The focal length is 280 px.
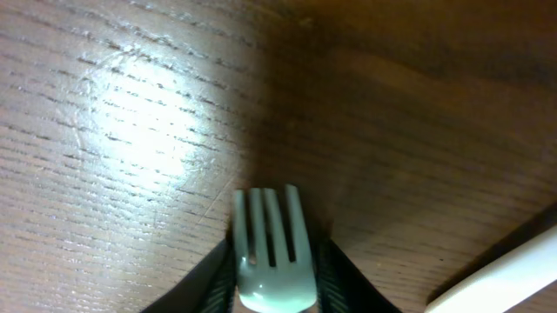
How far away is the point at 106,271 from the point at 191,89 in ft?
0.27

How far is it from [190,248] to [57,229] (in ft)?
0.14

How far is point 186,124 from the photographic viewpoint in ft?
0.23

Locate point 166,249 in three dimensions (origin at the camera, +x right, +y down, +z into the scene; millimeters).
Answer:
(-38, 33, 97)

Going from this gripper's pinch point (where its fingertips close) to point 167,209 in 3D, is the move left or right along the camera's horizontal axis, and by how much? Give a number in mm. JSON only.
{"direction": "left", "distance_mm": 33}

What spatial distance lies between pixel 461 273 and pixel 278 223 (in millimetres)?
74

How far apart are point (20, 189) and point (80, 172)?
0.070 ft

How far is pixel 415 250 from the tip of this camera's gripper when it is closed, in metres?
0.05

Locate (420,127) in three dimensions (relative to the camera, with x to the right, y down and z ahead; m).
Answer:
(0.037, -0.007, 0.071)

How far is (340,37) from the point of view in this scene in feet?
0.20

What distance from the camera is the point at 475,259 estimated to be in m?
0.10

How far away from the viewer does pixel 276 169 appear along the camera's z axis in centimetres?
7.8

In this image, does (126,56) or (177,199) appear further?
(177,199)

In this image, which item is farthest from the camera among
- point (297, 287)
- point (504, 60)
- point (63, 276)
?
point (63, 276)

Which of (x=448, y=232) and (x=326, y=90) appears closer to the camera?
(x=326, y=90)

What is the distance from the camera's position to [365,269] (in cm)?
10.2

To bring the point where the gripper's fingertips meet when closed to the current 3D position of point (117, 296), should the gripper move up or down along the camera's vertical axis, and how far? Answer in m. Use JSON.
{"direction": "down", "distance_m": 0.022}

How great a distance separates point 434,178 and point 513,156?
2.0cm

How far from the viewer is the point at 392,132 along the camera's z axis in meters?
0.07

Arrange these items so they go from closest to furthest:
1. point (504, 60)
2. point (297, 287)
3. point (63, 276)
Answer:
point (504, 60) < point (297, 287) < point (63, 276)

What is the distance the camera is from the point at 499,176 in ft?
0.26

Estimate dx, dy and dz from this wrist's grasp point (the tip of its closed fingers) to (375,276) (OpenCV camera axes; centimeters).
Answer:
(3.7, 1.0, 0.9)

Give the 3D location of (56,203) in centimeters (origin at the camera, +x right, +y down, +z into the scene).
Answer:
(-6.8, 1.5, 8.6)

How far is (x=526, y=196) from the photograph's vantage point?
3.25 inches

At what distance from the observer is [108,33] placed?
0.196ft

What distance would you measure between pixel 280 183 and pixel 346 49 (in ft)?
0.13
